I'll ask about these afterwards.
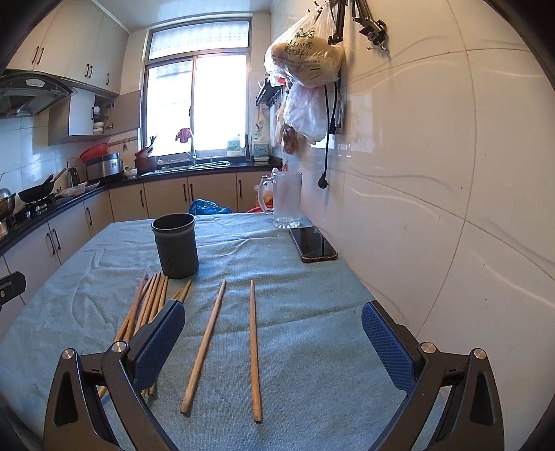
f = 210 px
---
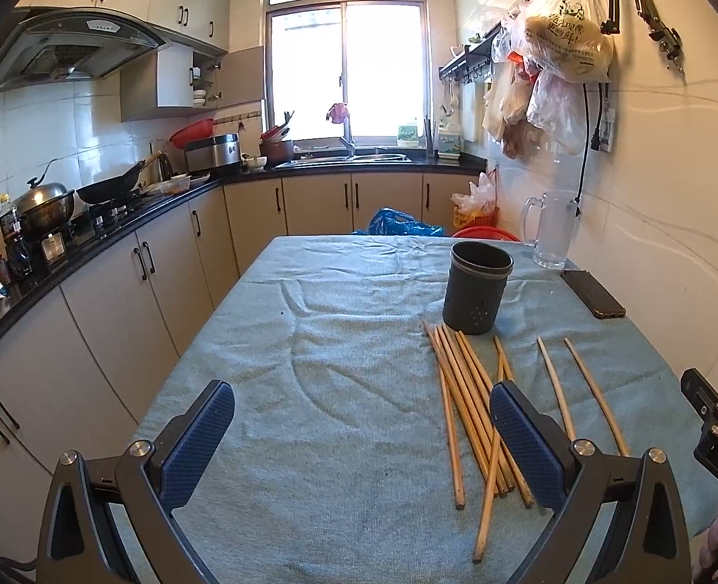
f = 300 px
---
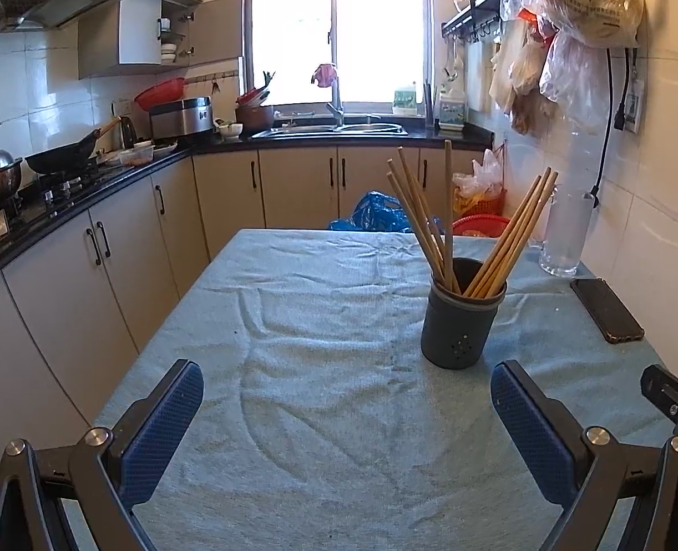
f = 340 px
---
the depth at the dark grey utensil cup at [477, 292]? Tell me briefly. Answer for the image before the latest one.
0.344m or so.
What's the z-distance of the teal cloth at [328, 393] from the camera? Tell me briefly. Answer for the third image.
Somewhere near 0.334m.
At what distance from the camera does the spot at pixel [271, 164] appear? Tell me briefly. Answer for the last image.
1.507m or so.
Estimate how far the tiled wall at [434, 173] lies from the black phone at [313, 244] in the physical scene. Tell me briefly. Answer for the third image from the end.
It comes to 0.306m.
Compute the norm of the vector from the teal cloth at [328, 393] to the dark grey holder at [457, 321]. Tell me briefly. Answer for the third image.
Roughly 0.149m.
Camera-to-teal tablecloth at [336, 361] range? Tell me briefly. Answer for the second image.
About 0.338m from the camera.
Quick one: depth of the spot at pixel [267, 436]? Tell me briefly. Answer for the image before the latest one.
Close to 0.248m.
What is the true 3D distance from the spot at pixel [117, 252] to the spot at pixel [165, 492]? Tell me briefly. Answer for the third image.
roughly 1.061m
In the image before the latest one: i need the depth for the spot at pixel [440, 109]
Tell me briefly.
Roughly 1.651m.
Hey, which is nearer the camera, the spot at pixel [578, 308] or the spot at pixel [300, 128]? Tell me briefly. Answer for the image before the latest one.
The spot at pixel [578, 308].
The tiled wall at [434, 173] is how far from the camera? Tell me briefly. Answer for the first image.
0.297m from the camera.
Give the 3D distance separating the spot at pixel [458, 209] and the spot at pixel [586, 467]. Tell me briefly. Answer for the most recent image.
1.357m or so.
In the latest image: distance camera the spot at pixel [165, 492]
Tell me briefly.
The camera is 0.221m from the spot at pixel [165, 492].
